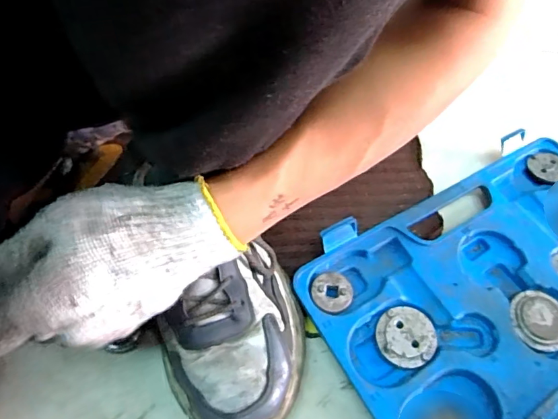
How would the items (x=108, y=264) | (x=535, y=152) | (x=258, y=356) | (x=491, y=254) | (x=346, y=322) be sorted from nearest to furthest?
(x=108, y=264)
(x=258, y=356)
(x=346, y=322)
(x=491, y=254)
(x=535, y=152)

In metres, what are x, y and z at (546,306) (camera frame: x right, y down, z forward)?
(0.232, 0.084, 0.384)

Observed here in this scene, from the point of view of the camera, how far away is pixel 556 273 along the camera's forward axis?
41.1 centimetres

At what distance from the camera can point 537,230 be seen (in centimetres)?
43.7

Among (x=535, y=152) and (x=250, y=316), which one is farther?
(x=535, y=152)

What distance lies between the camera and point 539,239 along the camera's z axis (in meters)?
0.433

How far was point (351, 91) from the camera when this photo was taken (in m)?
0.268

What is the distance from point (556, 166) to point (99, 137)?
1.573 feet

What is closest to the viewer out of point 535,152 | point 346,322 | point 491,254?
point 346,322

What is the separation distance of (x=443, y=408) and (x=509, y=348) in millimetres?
77

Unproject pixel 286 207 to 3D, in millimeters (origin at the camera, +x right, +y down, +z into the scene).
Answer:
(5, -2, 285)

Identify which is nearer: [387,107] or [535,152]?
[387,107]

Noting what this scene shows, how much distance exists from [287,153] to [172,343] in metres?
0.174

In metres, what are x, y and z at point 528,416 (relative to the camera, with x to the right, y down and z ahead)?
(0.189, 0.157, 0.340)

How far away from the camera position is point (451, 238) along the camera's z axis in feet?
1.407

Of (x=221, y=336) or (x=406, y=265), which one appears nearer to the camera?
(x=221, y=336)

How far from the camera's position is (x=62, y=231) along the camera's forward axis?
0.821 feet

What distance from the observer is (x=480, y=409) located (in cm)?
34.8

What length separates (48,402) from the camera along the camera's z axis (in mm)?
380

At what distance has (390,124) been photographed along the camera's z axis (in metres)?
0.270

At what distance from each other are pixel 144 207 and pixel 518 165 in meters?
0.403

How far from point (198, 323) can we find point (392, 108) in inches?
7.97

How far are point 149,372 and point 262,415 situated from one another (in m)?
0.106
